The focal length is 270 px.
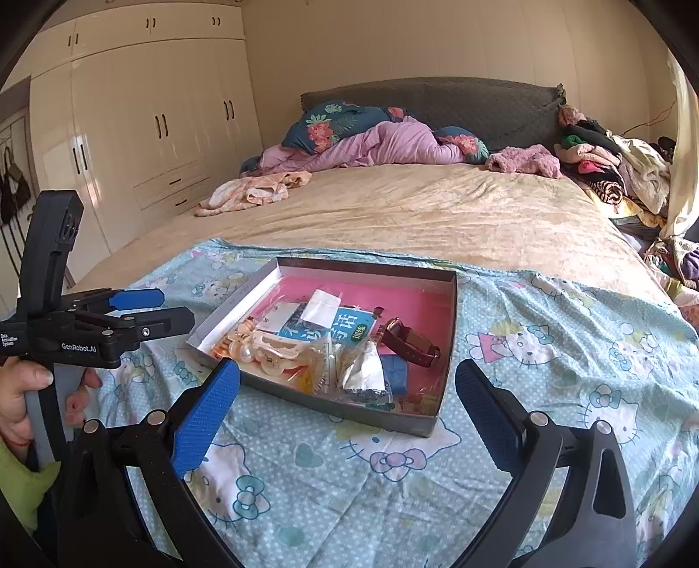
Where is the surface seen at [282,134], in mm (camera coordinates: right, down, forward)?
(-691, -1615, 2461)

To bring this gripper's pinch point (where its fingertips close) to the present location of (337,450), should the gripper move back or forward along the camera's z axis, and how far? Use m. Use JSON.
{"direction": "forward", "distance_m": 0.076}

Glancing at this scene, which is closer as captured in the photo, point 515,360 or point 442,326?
point 515,360

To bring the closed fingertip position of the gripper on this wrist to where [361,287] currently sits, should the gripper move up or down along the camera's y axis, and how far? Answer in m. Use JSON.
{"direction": "up", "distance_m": 0.035}

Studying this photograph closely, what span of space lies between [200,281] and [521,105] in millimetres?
2074

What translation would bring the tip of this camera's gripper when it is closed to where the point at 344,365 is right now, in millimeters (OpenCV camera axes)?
(-4, 35, 105)

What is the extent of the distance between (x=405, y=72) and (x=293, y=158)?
1.288m

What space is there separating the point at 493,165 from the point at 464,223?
0.805 metres

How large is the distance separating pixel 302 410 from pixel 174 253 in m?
0.688

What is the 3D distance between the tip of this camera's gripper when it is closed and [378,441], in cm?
13.2

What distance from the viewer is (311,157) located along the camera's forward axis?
139.8 cm

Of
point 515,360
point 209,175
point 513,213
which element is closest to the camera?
point 515,360

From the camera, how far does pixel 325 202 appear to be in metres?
0.842

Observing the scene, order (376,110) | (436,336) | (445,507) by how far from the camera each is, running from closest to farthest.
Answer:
1. (445,507)
2. (436,336)
3. (376,110)

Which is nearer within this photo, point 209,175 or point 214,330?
point 214,330

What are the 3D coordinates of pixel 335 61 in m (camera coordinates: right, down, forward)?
(-0.102, -2.017, 1.772)

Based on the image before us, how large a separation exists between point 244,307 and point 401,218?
0.429 meters

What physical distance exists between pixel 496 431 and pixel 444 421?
6.64 inches

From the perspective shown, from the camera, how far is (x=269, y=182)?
3.546 ft

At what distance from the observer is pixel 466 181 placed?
0.912 m

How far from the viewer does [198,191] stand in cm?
211.4

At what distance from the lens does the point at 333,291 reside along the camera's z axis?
1.334 ft

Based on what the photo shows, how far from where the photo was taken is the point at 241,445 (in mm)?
213

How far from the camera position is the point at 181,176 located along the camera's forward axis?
1.903 meters

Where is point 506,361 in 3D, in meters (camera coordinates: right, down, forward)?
(0.177, 0.083, 0.252)

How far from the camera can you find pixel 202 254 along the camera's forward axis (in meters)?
0.605
